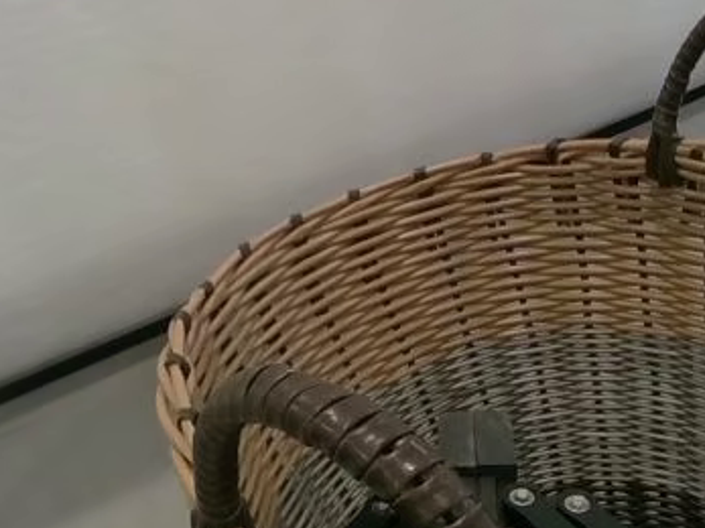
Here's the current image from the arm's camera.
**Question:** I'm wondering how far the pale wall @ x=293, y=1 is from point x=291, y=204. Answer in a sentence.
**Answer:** Going straight from point x=291, y=204 to the pale wall @ x=293, y=1 covers 5.4 in.

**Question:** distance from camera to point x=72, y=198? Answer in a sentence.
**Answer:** The camera sees point x=72, y=198 at a depth of 18.8 in.

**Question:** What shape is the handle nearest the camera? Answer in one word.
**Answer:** Curved

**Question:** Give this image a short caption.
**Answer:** Looking into a two-tone wicker basket

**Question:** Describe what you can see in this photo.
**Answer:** A woven basket with dark wrapped handles fills the lower right of the view, its weave changing from tan at the top to grey further down. Dark gripper parts with metal screws show at the bottom edge, in front of the inside of the basket. Behind it is a plain pale surface with a dark strip along its lower edge.

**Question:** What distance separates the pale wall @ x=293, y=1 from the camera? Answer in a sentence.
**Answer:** The range from the camera to the pale wall @ x=293, y=1 is 20.4 in.

